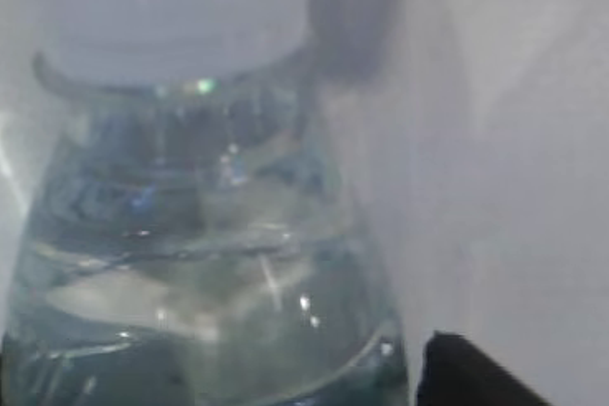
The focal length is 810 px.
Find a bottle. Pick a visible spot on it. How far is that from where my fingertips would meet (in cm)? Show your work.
Where the fingertips would meet: pixel (211, 396), depth ≈ 12.0 cm
Bottle: pixel (207, 368), depth ≈ 11.1 cm
Ahead = object depth - fingertip depth = 11.1 - 12.0 = -0.9 cm
Right of the fingertips ≈ -0.1 cm
Down from the fingertips ≈ -0.6 cm
Total distance = √(ahead² + right² + down²) = √((-0.9)² + (-0.1)² + (-0.6)²) = 1.1 cm
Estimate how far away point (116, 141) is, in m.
0.12
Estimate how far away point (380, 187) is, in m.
0.14
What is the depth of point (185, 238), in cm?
12.0
